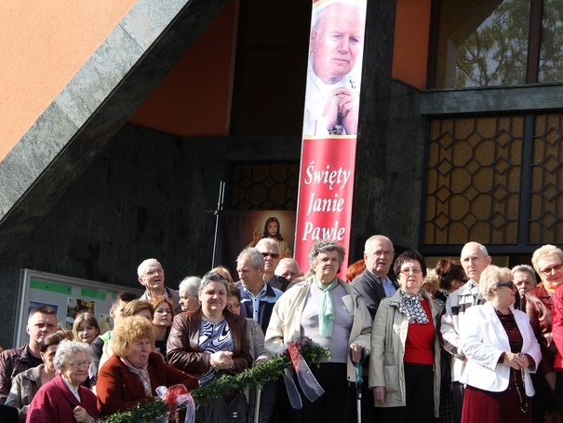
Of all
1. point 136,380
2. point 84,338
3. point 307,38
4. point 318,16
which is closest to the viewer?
point 136,380

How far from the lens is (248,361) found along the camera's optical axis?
9.33 m

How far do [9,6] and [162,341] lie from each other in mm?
6079

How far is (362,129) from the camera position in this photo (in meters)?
13.0

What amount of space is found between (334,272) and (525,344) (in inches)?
63.1

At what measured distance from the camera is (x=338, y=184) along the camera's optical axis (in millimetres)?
12469

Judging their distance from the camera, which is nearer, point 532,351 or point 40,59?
point 532,351

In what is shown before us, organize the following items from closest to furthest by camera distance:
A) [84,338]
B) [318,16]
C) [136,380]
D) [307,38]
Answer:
[136,380] → [84,338] → [318,16] → [307,38]

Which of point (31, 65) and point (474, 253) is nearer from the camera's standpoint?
point (474, 253)

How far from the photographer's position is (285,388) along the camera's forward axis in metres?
9.78

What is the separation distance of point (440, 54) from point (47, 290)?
560 centimetres

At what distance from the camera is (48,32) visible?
556 inches

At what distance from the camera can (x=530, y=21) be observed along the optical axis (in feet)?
48.9

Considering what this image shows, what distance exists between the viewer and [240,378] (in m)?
9.01

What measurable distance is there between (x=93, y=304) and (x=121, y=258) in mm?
858

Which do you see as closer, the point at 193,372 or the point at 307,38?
the point at 193,372

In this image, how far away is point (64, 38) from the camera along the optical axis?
1399 centimetres

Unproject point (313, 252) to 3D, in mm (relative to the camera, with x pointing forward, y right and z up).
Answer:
(9754, 252, -329)

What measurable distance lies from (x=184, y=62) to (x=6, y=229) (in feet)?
14.7

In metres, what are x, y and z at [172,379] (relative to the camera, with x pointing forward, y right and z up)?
(8.93, -0.79, -1.22)

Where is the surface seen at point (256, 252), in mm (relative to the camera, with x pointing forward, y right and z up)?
(10278, -210, -347)

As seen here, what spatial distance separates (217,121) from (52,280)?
11.7ft

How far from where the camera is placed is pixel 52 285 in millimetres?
14862
